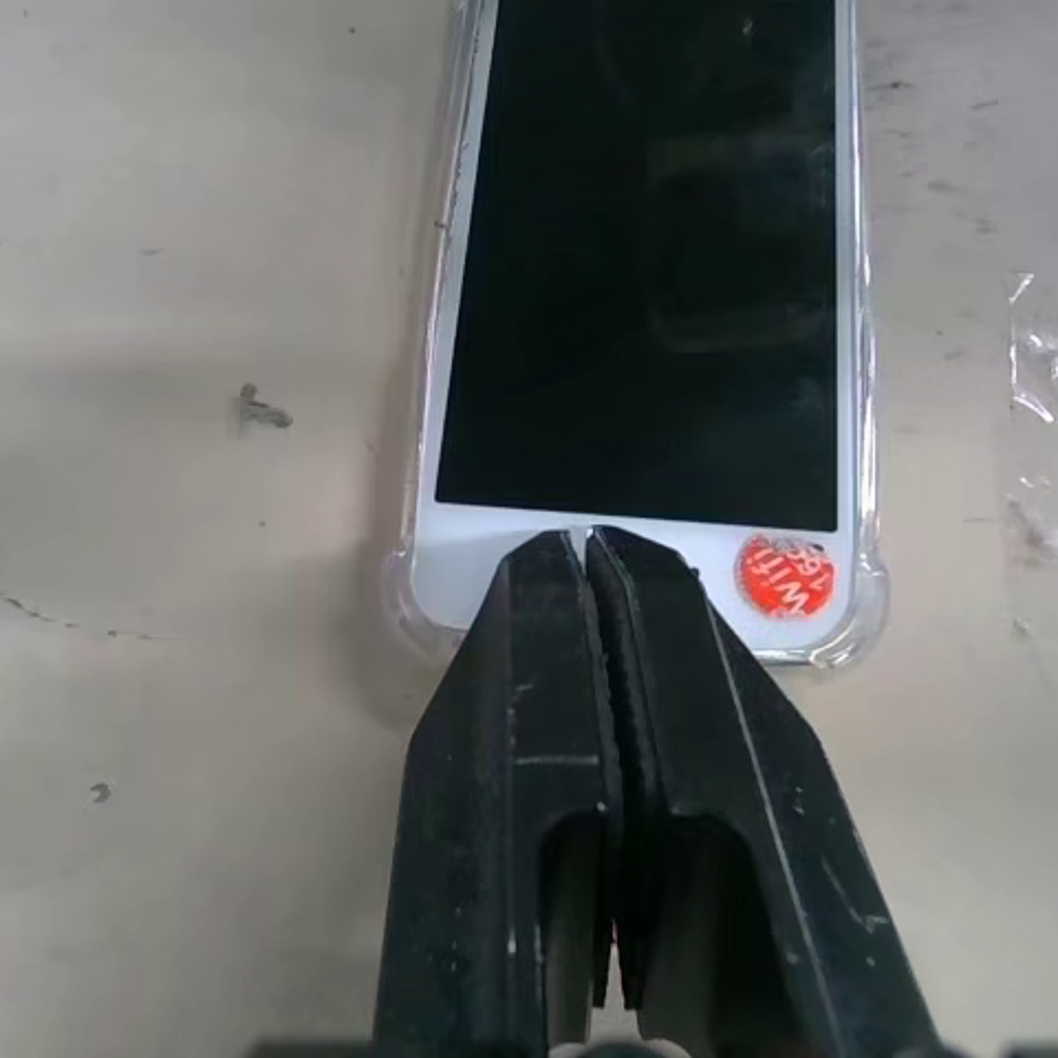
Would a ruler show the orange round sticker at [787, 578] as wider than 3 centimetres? No
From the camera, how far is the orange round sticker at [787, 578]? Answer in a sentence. The estimated depth of the orange round sticker at [787, 578] from the camera is 0.11 metres.
